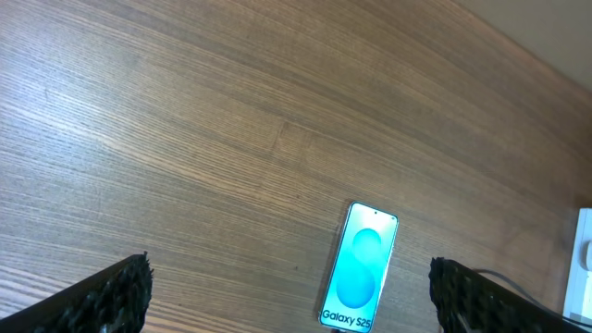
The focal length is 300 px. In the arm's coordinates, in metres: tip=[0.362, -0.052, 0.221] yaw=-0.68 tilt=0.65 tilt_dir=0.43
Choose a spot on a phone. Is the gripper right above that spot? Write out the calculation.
Phone: pixel (361, 266)
Spot straight below the gripper: (225, 222)
Gap right in the image ≈ 0.161 m
Gap up in the image ≈ -0.054 m
Image right, in the arm's axes = (cos(yaw), sin(yaw)) = (cos(-0.68), sin(-0.68)) = (0.778, -0.629)
Image up, in the arm's axes = (-sin(yaw), cos(yaw)) = (0.629, 0.778)
Move = gap right × image right + gap up × image up = 0.161 × (0.778, -0.629) + (-0.054) × (0.629, 0.778) = (0.091, -0.143) m
Goal = tip + move = (0.362, -0.052) + (0.091, -0.143) = (0.453, -0.195) m
Length of the move = √(0.091² + (-0.143)²) = 0.169 m
Lined up (within 0.02 m)? 0.169 ≥ 0.02, so no
